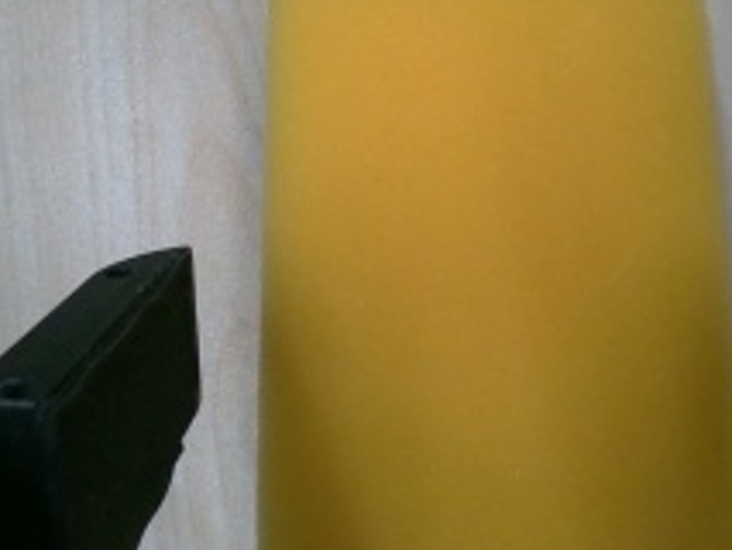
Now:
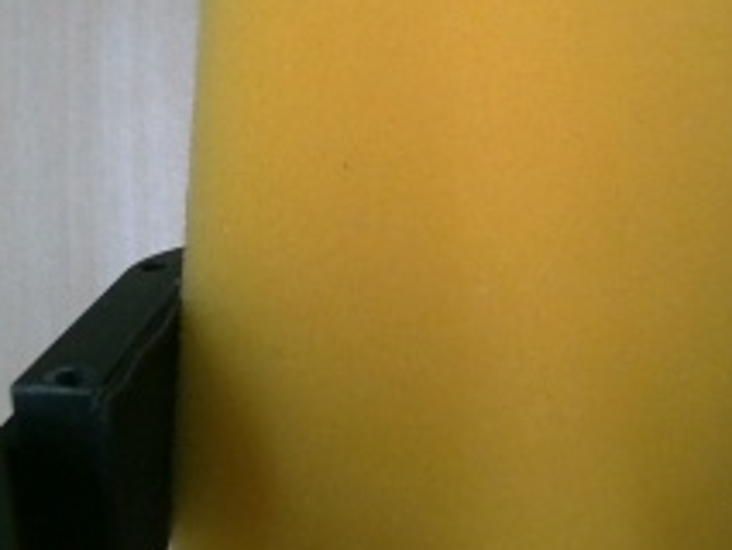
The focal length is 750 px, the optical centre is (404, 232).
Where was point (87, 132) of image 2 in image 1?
out of view
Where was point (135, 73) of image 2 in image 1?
out of view
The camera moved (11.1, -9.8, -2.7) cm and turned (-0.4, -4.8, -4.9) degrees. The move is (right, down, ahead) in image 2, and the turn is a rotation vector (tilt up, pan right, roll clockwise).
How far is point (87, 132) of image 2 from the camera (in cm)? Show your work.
Match in image 1: out of view, so can't triangulate
Depth by eye: about 19.3 cm
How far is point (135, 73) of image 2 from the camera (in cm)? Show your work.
Match in image 1: out of view, so can't triangulate
Depth by eye: about 19.5 cm
